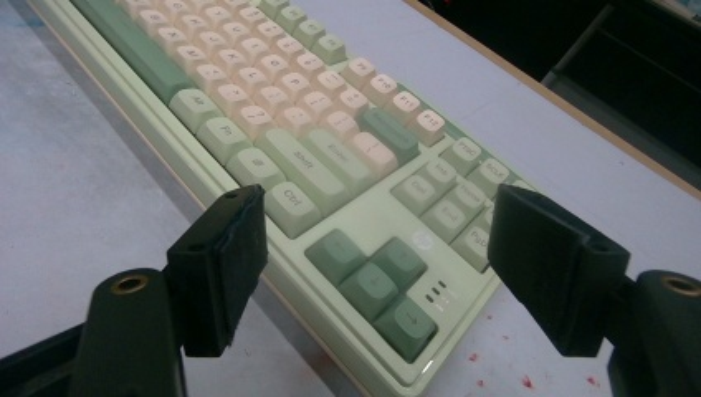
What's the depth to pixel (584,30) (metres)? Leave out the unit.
1.34

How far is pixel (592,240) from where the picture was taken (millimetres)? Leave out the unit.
69

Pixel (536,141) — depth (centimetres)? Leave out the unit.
32

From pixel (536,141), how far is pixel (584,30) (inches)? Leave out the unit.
54

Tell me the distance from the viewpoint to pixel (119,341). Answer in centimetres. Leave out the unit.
5

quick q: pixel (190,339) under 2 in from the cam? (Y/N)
N

